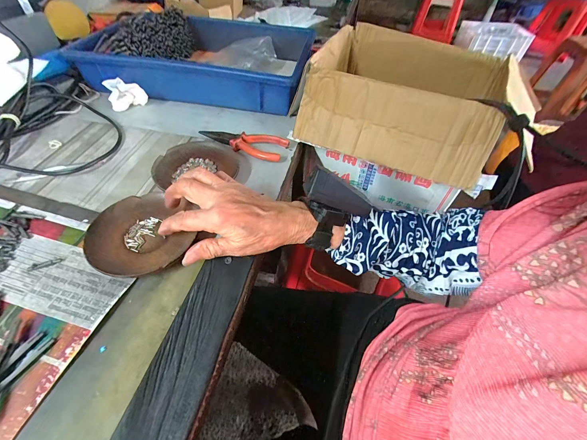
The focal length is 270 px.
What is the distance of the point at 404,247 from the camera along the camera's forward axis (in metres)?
0.310

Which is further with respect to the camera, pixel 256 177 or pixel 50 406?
pixel 256 177

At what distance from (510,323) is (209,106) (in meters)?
0.541

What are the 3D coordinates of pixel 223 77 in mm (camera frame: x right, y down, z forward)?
(-120, -246, 467)

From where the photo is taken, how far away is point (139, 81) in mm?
504

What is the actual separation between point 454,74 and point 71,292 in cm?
68.9

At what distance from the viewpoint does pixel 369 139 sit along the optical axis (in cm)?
40.8

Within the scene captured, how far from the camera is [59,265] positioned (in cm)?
28.3

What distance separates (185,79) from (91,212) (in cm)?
29.5

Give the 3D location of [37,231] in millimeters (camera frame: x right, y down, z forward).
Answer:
(-292, 13, 309)

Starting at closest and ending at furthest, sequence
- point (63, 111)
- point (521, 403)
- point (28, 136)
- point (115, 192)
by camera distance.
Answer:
point (521, 403) < point (115, 192) < point (28, 136) < point (63, 111)

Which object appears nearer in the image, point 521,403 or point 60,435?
point 521,403

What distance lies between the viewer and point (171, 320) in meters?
0.253

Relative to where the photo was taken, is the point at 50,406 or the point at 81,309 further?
the point at 81,309

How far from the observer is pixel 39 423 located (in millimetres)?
199

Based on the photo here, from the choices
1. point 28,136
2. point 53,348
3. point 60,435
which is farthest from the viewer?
point 28,136

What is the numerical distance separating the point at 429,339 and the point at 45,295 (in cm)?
37.1

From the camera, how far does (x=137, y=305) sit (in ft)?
0.851

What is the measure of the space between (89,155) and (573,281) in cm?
55.0

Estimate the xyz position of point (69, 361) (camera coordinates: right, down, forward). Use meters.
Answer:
(-0.186, 0.118, 0.225)

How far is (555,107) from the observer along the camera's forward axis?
5.579ft

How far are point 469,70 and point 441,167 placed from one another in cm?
28.2

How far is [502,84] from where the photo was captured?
51.2 centimetres
